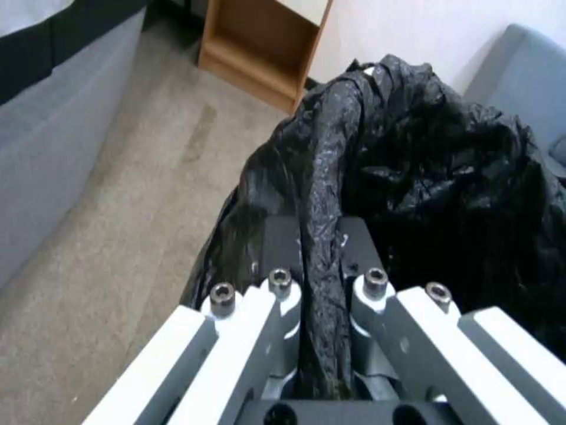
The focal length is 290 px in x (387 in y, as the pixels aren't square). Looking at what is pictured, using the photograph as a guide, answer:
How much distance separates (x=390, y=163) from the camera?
0.597 feet

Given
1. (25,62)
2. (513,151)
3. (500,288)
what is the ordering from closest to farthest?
(513,151) → (500,288) → (25,62)

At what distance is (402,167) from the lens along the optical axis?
0.611 feet

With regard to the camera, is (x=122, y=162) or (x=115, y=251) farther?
(x=122, y=162)

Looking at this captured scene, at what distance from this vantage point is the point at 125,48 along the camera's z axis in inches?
24.41

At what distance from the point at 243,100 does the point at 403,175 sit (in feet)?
3.138

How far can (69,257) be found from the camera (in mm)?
464

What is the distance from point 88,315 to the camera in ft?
1.397

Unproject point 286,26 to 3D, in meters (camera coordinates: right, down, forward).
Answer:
(0.013, -0.616, 1.271)

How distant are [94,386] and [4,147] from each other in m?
0.247

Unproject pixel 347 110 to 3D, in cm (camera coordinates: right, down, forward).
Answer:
(2.9, -3.4, 12.9)

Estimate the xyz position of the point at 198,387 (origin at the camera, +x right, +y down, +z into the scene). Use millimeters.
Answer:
(-17, 26, 56)

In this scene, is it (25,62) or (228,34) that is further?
(228,34)

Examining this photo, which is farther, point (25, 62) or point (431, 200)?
point (25, 62)

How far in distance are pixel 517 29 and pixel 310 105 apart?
158.3 cm

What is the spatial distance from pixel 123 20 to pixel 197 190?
1.012 feet

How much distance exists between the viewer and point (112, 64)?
1.828 feet

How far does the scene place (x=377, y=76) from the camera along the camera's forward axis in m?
0.150

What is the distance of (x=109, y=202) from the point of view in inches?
22.02

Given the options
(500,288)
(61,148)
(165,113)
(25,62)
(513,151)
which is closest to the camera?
(513,151)

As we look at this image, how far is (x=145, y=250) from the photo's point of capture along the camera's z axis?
0.529 m

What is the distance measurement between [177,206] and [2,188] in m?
0.305

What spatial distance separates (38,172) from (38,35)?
13.6cm
